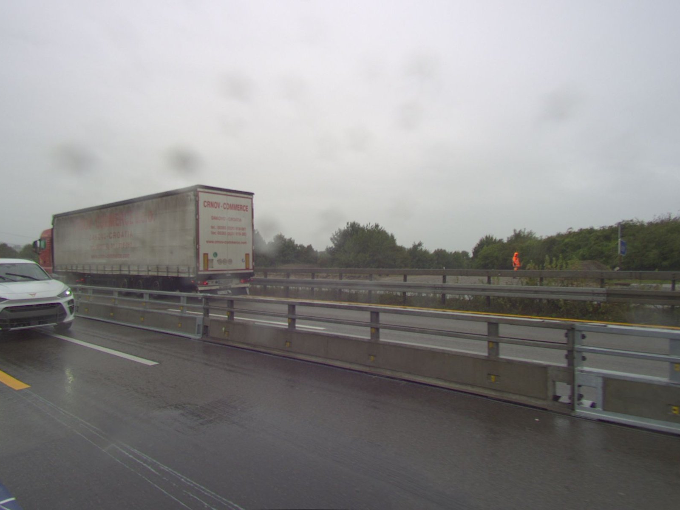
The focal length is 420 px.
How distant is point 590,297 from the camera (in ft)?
34.8

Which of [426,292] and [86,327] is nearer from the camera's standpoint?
[86,327]

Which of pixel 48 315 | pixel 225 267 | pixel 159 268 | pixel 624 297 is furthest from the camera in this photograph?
pixel 159 268

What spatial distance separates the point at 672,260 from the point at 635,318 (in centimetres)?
3643

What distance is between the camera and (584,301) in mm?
10795

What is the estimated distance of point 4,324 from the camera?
8.54 metres

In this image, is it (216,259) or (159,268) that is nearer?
(216,259)

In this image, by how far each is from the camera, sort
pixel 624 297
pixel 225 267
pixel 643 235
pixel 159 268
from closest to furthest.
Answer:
pixel 624 297 → pixel 225 267 → pixel 159 268 → pixel 643 235

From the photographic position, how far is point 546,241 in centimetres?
5317

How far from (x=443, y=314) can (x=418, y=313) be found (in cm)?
64

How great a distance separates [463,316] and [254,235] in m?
6.93

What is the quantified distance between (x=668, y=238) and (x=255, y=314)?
4233 cm

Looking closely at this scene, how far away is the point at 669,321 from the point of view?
32.7ft

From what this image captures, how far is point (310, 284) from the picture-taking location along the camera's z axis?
628 inches

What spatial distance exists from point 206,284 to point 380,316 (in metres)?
6.78

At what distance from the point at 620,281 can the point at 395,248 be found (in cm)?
5557

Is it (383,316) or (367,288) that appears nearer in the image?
(383,316)

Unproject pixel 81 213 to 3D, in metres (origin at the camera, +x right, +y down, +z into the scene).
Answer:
(-12.52, -1.93, 19.64)

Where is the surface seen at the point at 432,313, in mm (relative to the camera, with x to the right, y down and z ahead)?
(2433, 1524, 11533)

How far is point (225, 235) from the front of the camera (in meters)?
13.0

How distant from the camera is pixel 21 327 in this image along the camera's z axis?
9046 mm

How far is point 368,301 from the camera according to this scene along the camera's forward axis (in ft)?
50.2

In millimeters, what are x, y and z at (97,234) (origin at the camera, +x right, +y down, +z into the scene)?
(-11193, -915, 18768)
